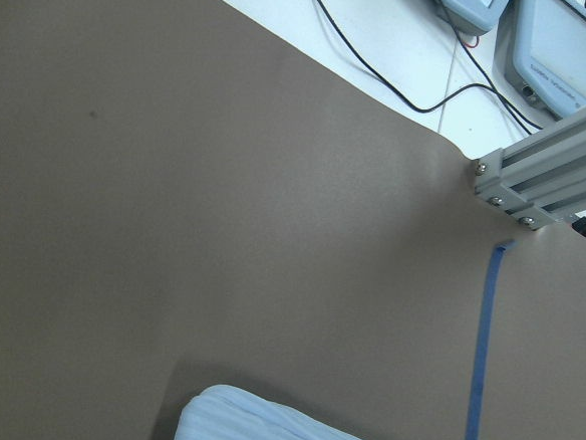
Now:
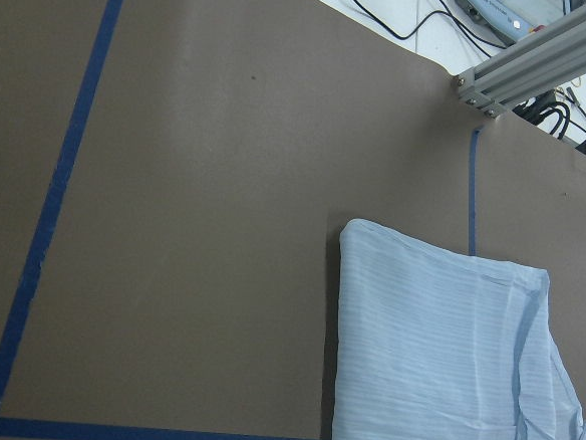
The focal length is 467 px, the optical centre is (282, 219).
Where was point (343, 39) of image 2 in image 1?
[287, 86]
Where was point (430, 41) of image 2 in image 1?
[462, 120]
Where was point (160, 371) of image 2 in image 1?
out of view
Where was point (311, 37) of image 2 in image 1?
[228, 75]
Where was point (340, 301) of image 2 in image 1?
out of view
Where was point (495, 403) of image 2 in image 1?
out of view
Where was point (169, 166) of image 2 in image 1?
out of view
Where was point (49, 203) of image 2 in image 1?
out of view
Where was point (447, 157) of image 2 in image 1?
[442, 284]
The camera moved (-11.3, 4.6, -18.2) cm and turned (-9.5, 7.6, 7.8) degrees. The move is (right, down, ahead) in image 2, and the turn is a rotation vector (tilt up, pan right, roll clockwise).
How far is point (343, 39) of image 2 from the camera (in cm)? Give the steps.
Same point in image 1: (287, 86)
Lens distortion: small
Without the rotation = (287, 86) rotated by (9.5, -7.6, -7.8) degrees = (198, 1)
Shift in x = 198 − 343 = -145 px
Pixels from centre = 198 − 282 = -84 px
Depth = (focal length × move right − pixels from centre × move ahead) ÷ shift = (467 × (-11.3) − (-84) × (-18.2)) ÷ (-145) = (-5277.1 − 1528.8) ÷ (-145) = -6805.9 ÷ (-145) = 46.9 cm
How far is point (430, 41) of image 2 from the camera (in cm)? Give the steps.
Same point in image 1: (462, 120)
Lens distortion: small
Without the rotation = (462, 120) rotated by (9.5, -7.6, -7.8) degrees = (381, 21)
Shift in x = 381 − 430 = -49 px
Pixels from centre = 381 − 282 = 99 px
Depth = (focal length × move right − pixels from centre × move ahead) ÷ shift = (467 × (-11.3) − 99 × (-18.2)) ÷ (-49) = (-5277.1 − (-1801.8)) ÷ (-49) = -3475.3 ÷ (-49) = 70.9 cm
